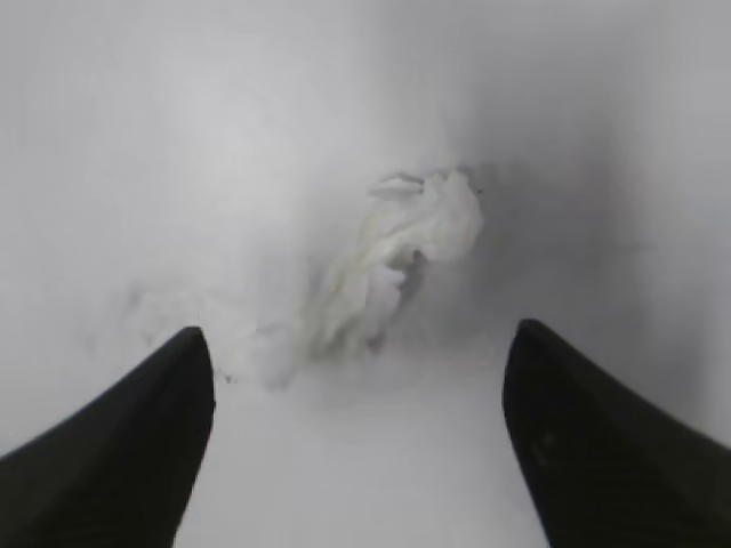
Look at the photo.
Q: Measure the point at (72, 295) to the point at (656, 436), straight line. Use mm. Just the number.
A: 180
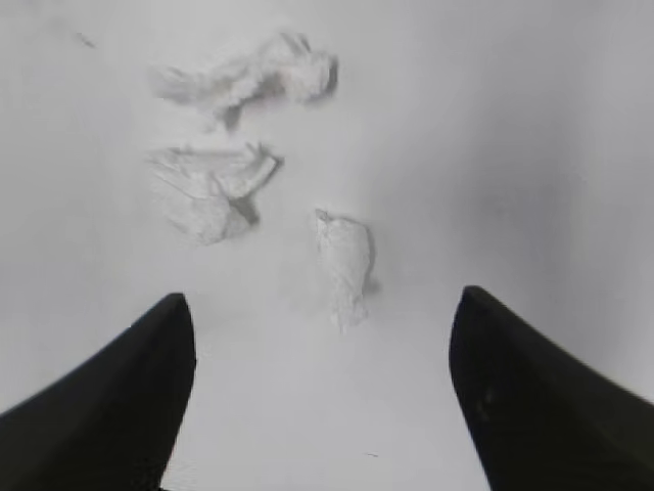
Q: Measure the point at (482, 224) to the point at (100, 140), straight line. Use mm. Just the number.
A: 224
